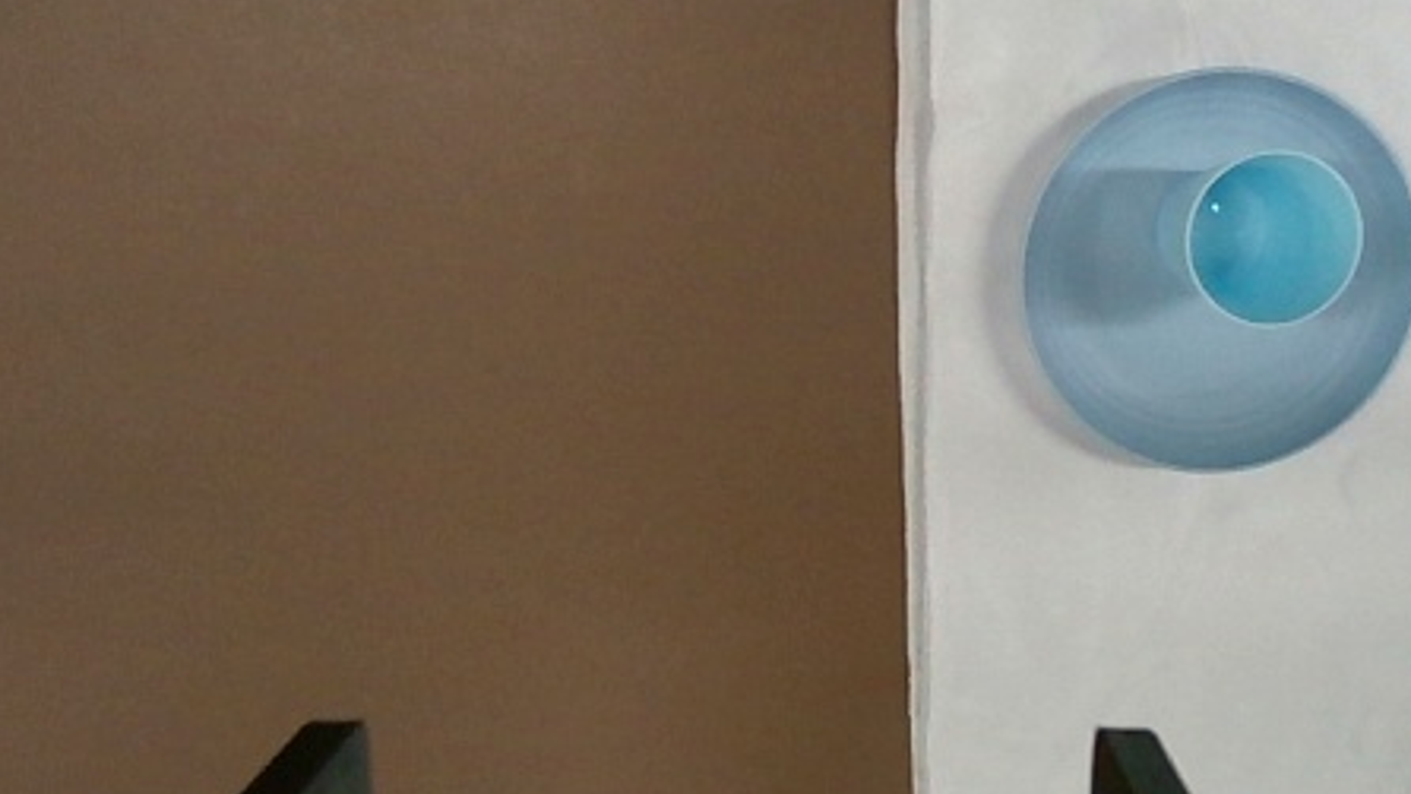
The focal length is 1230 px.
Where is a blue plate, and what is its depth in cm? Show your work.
Position in the image: (1194, 387)
Opposite edges: (1222, 71), (1222, 466)
Size in pixels = 466 − 71 = 395 px
Actual size ≈ 19.7 cm
Depth = focal length × actual size / size in pixels = 1230 × 19.7 / 395 = 61.3 cm
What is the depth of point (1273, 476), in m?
0.635
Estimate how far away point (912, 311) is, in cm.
62.1
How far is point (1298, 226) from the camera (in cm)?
57.6
